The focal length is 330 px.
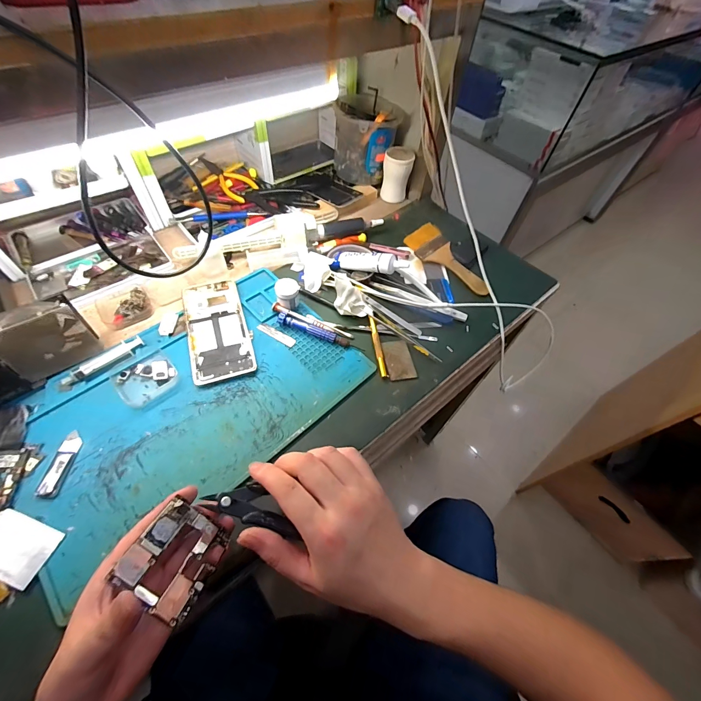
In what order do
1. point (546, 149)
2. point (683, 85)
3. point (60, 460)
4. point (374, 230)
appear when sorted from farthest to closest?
point (683, 85) → point (546, 149) → point (374, 230) → point (60, 460)

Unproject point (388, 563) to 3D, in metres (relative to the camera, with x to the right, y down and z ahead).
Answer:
(0.028, 0.158, 0.249)

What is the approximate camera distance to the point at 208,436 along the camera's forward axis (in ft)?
1.23

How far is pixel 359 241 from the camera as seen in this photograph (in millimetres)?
570

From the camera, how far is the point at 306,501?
248 millimetres

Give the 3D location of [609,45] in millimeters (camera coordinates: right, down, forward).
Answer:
(1168, -1376, 1513)

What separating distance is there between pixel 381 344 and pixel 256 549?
286 mm

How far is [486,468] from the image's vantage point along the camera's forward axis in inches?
45.88

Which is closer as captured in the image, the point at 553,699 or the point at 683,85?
the point at 553,699

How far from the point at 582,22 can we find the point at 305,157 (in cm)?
94.3

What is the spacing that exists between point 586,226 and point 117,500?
2.66m

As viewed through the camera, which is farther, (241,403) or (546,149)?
(546,149)

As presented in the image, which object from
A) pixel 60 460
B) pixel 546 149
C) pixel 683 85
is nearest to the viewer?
pixel 60 460

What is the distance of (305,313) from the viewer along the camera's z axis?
0.48 meters

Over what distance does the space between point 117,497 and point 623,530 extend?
1.22 m

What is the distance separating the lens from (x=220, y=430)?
381mm

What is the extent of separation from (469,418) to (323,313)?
0.89 meters

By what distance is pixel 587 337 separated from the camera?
1.55 m

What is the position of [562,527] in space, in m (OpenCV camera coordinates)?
(0.648, 0.541, 1.023)

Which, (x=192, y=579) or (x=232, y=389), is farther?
(x=232, y=389)

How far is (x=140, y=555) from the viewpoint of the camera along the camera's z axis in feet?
0.74

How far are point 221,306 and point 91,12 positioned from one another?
294mm

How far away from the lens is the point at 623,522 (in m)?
0.93
